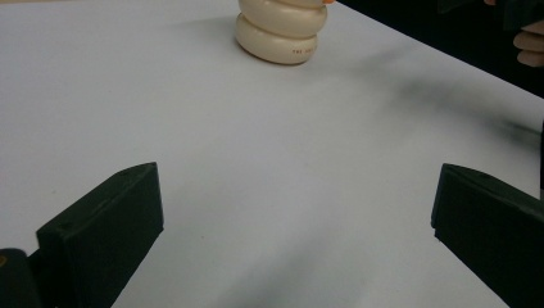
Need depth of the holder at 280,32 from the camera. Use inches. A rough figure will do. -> I'd say 12in.
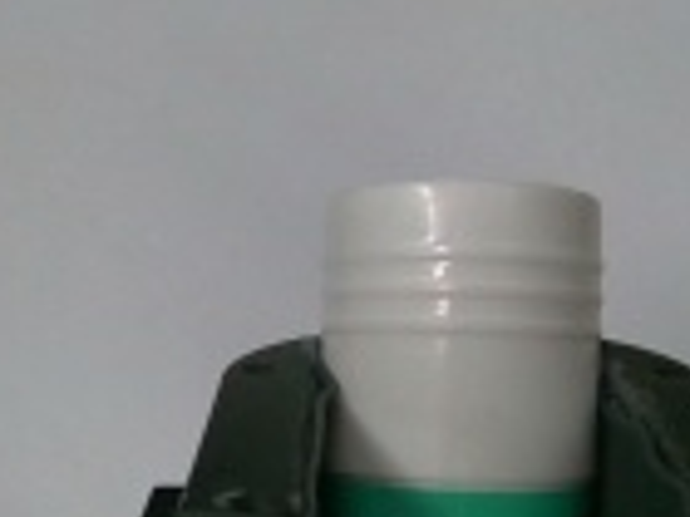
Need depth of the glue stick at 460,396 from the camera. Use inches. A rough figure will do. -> I'd say 3in.
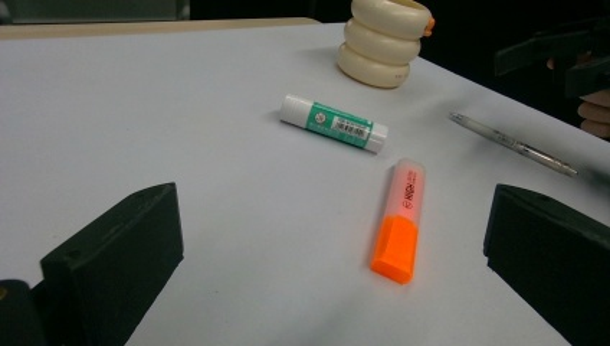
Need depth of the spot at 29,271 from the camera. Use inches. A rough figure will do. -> I'd say 6in.
